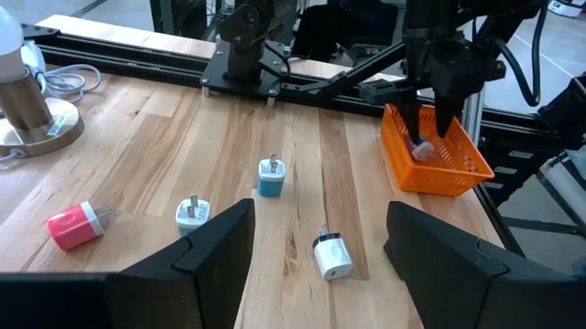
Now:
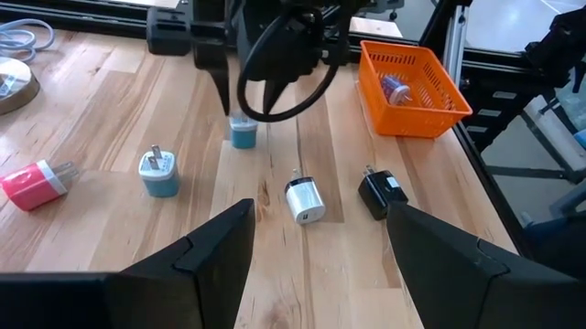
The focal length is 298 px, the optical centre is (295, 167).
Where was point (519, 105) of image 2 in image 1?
[535, 165]
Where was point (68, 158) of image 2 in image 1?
[106, 199]
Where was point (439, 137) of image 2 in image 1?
[460, 196]
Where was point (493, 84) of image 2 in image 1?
[509, 143]
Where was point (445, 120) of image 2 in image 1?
[466, 180]
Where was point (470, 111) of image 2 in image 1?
[492, 175]
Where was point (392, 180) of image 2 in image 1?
hidden
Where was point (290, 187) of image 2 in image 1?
[319, 243]
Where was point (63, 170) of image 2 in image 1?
[104, 212]
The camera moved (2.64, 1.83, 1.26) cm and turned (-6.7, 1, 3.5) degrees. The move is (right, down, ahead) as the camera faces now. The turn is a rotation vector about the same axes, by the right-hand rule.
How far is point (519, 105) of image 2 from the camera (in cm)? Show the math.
In image 1: (535, 165)
Lens distortion: small
Without the rotation = (535, 165) rotated by (6.7, -1, -3.5) degrees = (527, 116)
Disparity in y = 116 - 105 = 11 px
Pixels from centre = 116 - 167 = -51 px
Depth = (focal length · move down - pixels from centre · move ahead) / disparity = (298 · 1.83 - (-51) · 1.26) / 11 = (545.34 - (-64.26)) / 11 = 609.6 / 11 = 55.4 cm
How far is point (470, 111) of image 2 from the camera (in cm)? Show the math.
In image 1: (492, 175)
Lens distortion: small
Without the rotation = (492, 175) rotated by (6.7, -1, -3.5) degrees = (485, 128)
Disparity in y = 128 - 111 = 17 px
Pixels from centre = 128 - 167 = -39 px
Depth = (focal length · move down - pixels from centre · move ahead) / disparity = (298 · 1.83 - (-39) · 1.26) / 17 = (545.34 - (-49.14)) / 17 = 594.48 / 17 = 35.0 cm
